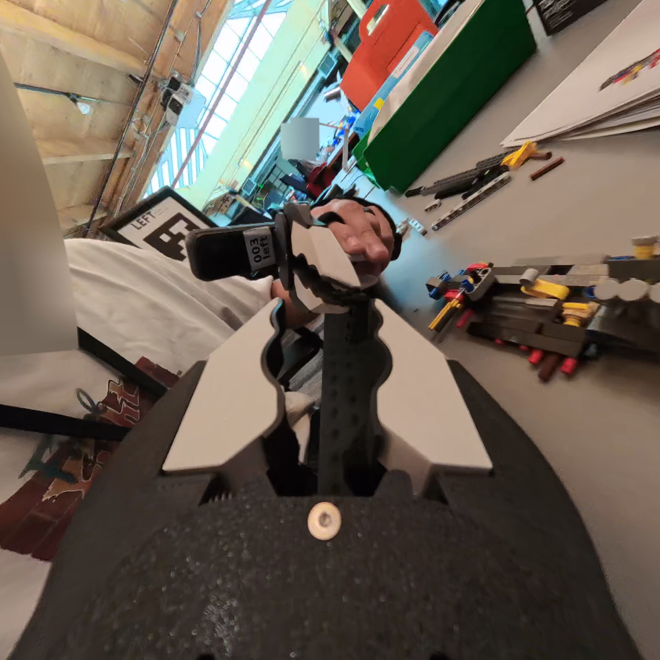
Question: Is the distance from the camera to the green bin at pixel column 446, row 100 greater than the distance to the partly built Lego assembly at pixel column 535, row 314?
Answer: yes

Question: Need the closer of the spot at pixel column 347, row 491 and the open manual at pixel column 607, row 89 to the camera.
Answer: the spot at pixel column 347, row 491

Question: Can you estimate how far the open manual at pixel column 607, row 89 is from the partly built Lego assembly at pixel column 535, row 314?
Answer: 0.227 metres

